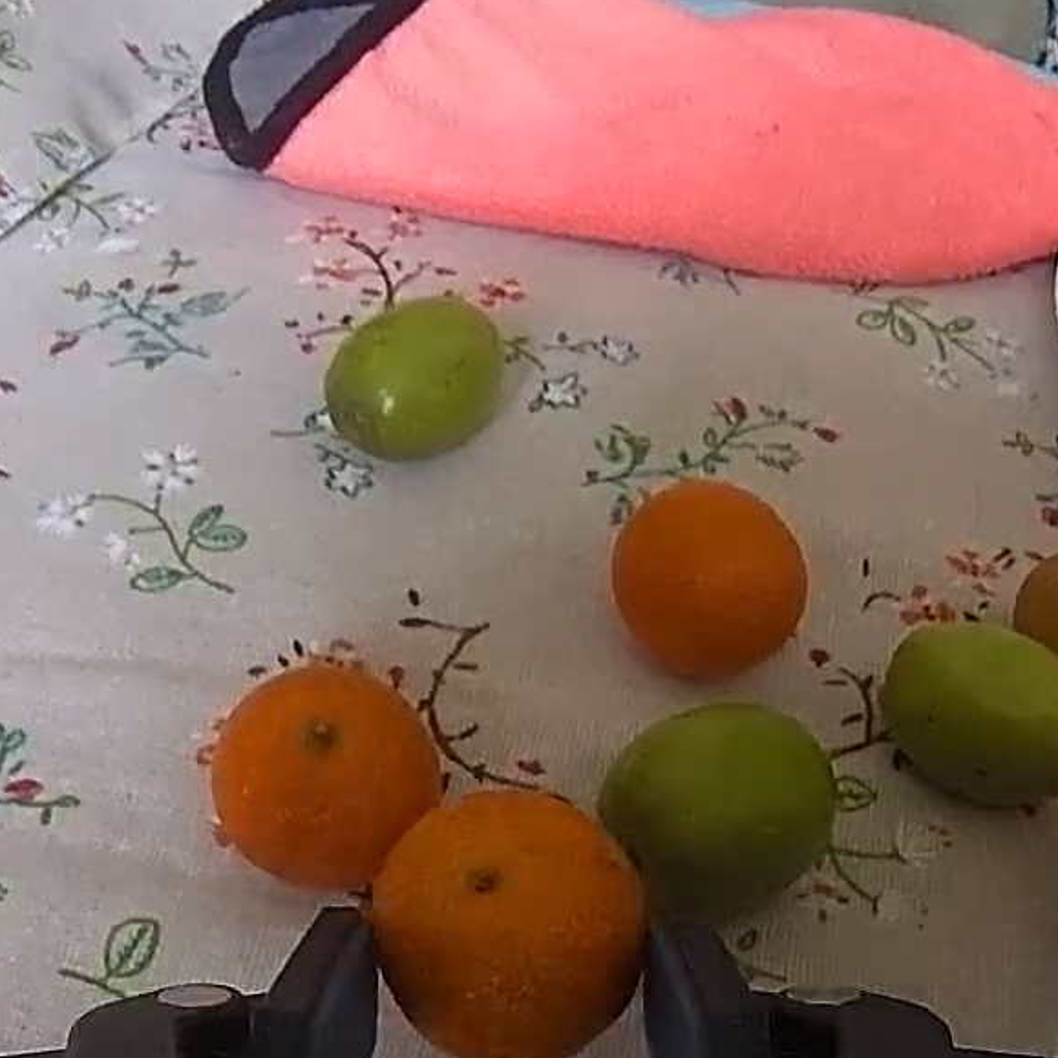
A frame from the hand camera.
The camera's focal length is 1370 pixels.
> To move the small orange mandarin near column 320, row 768 to the centre of the picture, should it be slid left or right?
Right.
> Sliding the camera sideways to centre the small orange mandarin near column 320, row 768, which way should it move, right or left?
Left.
